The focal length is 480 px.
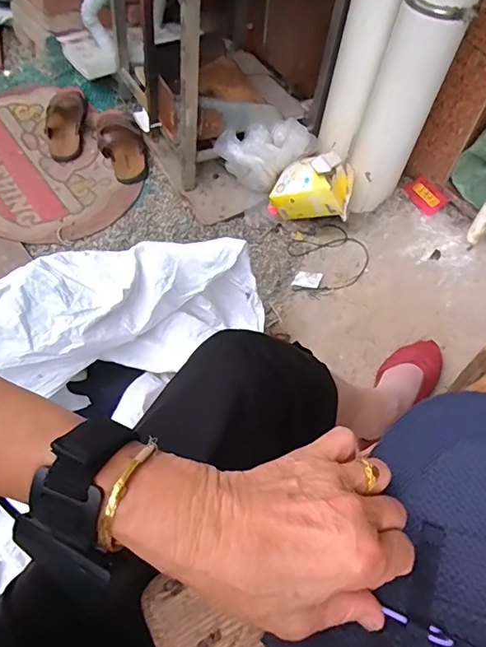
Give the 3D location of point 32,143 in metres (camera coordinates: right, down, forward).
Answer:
(-0.508, -0.434, 1.159)

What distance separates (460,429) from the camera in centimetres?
32.5

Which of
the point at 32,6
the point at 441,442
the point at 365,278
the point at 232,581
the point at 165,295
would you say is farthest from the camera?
the point at 32,6

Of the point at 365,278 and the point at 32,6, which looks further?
the point at 32,6

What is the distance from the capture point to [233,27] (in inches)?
51.75

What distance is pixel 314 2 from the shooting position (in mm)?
1068

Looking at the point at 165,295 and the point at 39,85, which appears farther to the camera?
the point at 39,85

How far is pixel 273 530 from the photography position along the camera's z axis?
22.8 cm

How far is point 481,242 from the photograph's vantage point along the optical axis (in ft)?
3.018

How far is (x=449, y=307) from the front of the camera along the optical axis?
87.1 centimetres

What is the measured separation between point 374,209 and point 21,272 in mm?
718

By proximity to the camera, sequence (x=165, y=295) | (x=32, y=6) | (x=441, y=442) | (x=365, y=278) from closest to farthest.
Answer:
(x=441, y=442) → (x=165, y=295) → (x=365, y=278) → (x=32, y=6)

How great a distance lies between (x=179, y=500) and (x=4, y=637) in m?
0.238

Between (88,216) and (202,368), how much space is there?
0.765m

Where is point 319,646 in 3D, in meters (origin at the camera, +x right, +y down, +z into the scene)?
(0.042, 0.180, 0.264)

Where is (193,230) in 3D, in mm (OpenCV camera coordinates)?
(-106, -197, 1023)

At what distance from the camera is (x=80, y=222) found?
1.030 metres

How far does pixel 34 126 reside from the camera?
3.952 ft

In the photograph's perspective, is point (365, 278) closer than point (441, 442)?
No

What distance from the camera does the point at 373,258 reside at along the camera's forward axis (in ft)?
3.108

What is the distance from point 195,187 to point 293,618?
0.977 metres

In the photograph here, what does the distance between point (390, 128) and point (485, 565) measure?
79.0 centimetres

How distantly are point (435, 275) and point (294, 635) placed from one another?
2.574 ft
